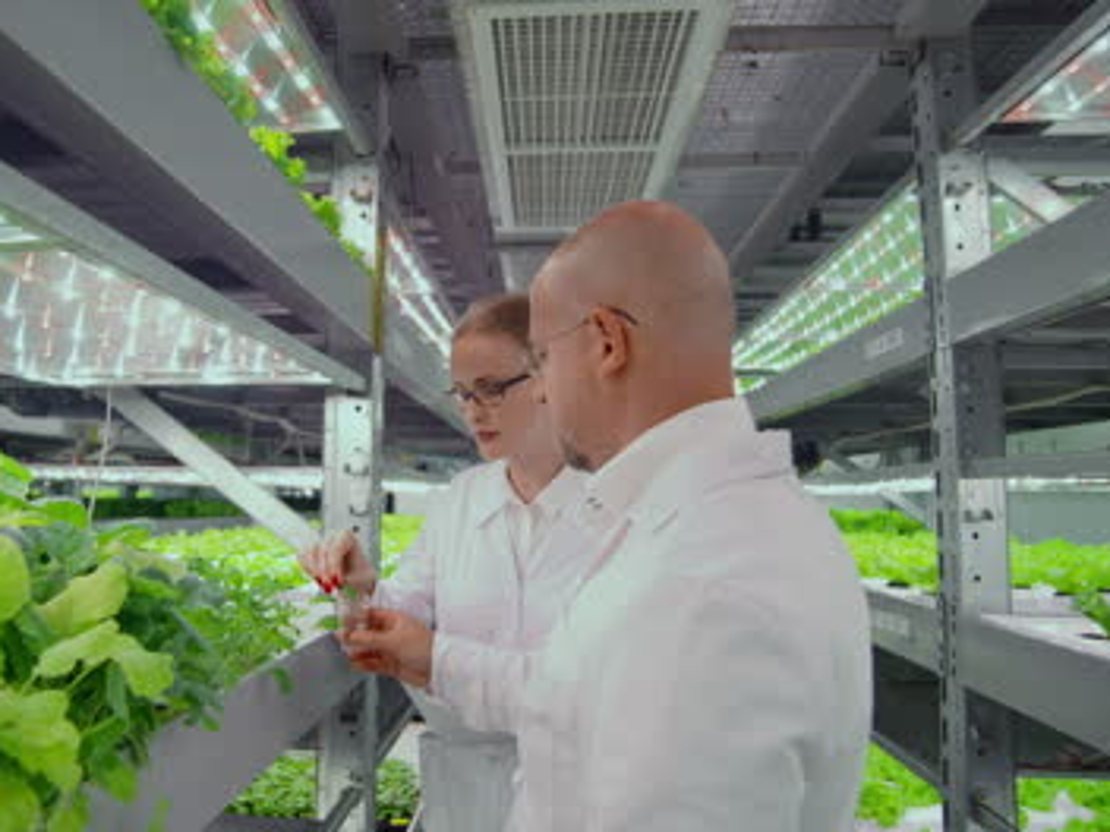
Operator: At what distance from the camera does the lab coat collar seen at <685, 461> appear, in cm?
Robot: 106.8
